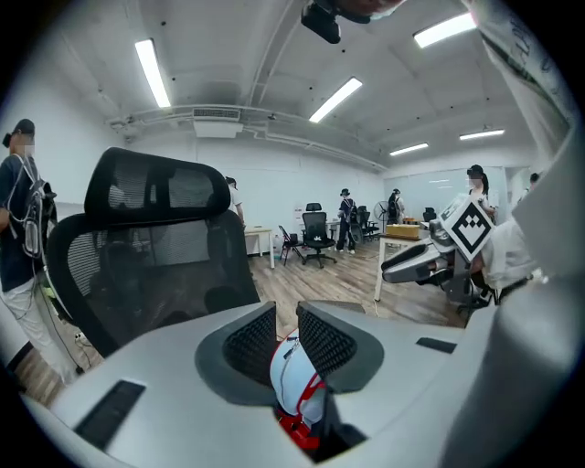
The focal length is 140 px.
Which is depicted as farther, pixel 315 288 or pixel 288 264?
pixel 288 264

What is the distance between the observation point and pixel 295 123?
118.40 inches

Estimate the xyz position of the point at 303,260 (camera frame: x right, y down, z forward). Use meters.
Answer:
(0.292, 0.552, 2.860)

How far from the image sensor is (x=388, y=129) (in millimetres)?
3346

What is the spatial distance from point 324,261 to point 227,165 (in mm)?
3105

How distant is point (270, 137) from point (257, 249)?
273.7 cm

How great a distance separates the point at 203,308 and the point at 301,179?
12.514 ft

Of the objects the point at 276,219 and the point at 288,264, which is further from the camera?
the point at 276,219

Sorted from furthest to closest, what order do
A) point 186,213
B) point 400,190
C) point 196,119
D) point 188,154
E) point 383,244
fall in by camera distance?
point 400,190 → point 188,154 → point 196,119 → point 383,244 → point 186,213

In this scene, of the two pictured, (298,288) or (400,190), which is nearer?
(298,288)

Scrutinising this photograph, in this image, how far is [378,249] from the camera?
140.87 inches

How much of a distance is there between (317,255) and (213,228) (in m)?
2.535

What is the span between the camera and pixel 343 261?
2786 mm

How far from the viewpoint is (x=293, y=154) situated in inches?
137.86

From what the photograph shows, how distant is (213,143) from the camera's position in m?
2.650

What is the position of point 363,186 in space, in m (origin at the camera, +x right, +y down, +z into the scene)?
(2.791, -1.792, 4.752)

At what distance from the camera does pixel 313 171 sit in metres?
3.799

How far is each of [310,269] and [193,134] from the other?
13.013 feet

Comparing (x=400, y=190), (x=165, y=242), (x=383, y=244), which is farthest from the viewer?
(x=400, y=190)

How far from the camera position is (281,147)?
3.334m

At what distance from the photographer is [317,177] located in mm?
3886

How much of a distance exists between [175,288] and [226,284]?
149mm

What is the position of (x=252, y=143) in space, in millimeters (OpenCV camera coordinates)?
(-927, -2246, 3029)
